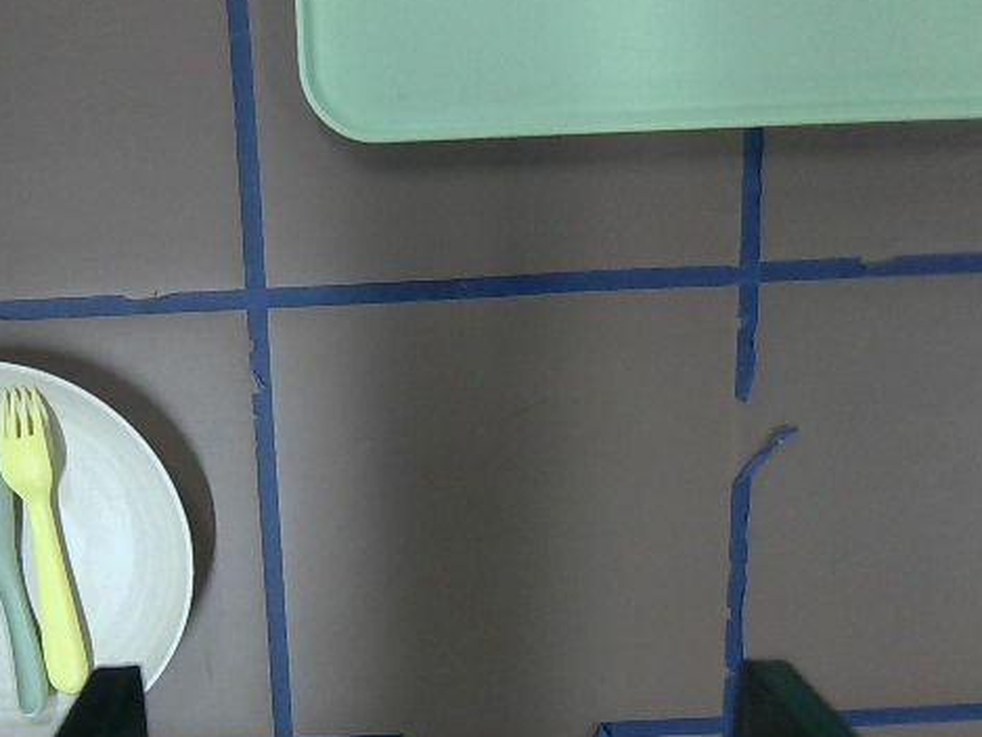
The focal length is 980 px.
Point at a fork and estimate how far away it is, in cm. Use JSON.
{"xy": [21, 438], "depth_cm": 46.0}
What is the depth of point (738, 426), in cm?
48.4
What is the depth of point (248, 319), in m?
0.471
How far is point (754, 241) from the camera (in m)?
0.465
